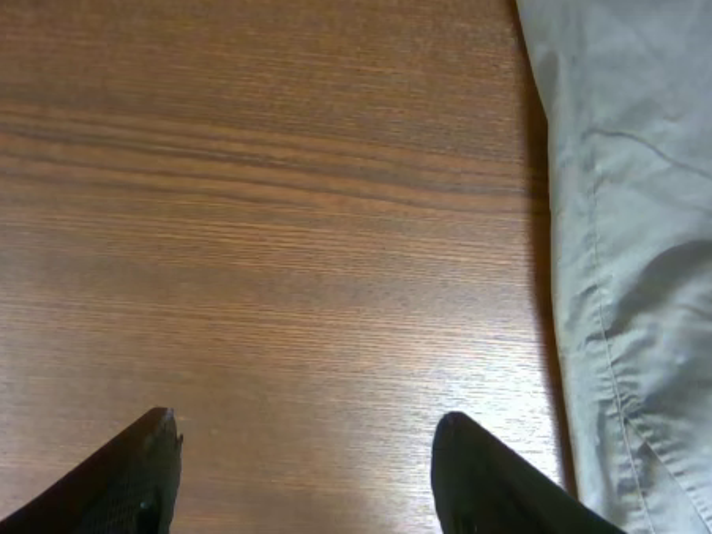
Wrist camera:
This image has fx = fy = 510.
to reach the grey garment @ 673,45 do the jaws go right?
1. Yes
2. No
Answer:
1. Yes
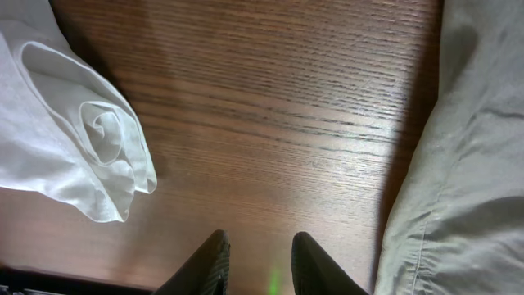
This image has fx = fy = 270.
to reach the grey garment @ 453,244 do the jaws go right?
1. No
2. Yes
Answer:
2. Yes
